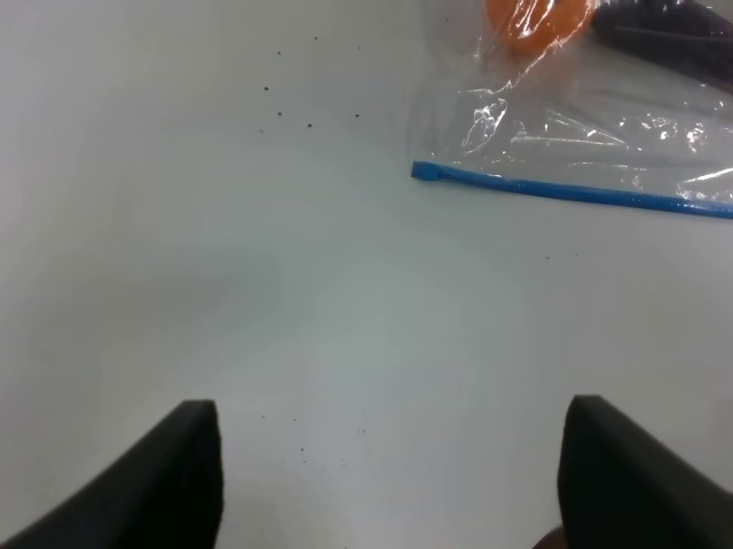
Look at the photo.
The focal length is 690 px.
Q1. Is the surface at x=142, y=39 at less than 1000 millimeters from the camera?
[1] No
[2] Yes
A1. 2

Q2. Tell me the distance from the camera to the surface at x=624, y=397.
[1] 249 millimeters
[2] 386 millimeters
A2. 2

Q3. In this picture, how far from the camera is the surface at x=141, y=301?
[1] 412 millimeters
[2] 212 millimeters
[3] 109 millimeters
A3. 1

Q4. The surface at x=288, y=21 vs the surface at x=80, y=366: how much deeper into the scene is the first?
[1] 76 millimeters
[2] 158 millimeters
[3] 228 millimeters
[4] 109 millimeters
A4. 4

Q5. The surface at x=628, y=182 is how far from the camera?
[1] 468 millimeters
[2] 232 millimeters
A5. 1

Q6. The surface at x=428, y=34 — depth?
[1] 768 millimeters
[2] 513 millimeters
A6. 2

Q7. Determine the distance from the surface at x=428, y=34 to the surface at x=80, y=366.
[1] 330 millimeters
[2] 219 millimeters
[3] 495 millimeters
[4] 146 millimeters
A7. 1

